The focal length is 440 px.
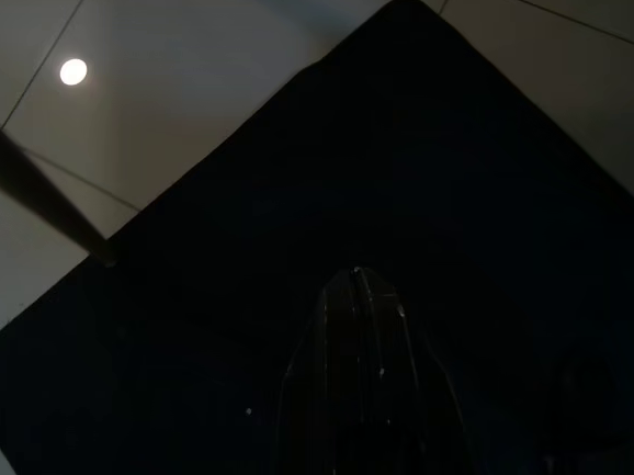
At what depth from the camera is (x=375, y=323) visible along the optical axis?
0.273ft

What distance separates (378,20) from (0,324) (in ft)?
2.48

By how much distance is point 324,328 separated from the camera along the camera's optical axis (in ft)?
0.28

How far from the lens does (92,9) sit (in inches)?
30.28

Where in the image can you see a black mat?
(432, 167)

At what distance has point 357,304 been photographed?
0.08 meters

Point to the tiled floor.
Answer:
[191, 45]

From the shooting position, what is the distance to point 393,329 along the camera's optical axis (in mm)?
84

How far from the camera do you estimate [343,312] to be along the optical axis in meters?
0.09

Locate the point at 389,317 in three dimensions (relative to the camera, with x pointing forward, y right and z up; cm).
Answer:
(8.6, 1.4, -1.6)

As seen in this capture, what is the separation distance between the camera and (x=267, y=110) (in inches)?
27.27

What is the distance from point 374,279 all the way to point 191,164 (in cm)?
62.7

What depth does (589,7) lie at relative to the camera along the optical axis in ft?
2.71

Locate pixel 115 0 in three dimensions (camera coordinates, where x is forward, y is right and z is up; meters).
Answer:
(0.776, -0.363, 0.426)
